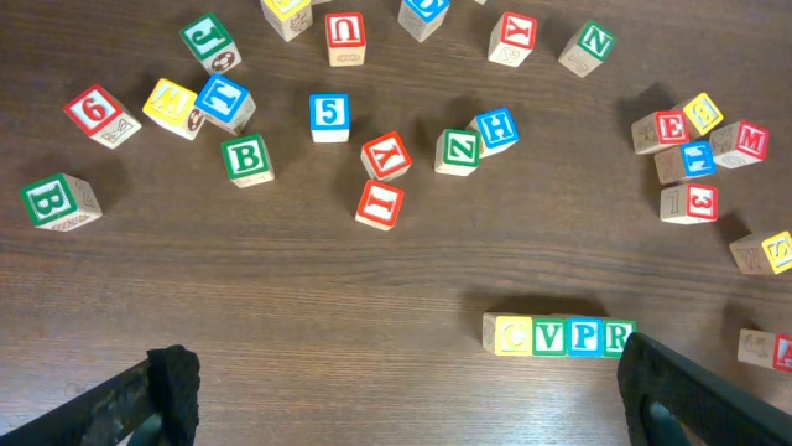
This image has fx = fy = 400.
(1) For a vector drawn from the green block at [548, 326] to the yellow block at [168, 105] in image coordinates, does its horizontal component point right or left?
Solution: left
(2) If I tell you to grab whichever is farther right in the image, which do you take, the green block at [548, 326] or the yellow block at [168, 105]?
Solution: the green block
(3) When handing tools across in bottom-to-top image order, which of the yellow block at [168, 105] or the green block at [548, 326] passes over last?
Solution: the yellow block
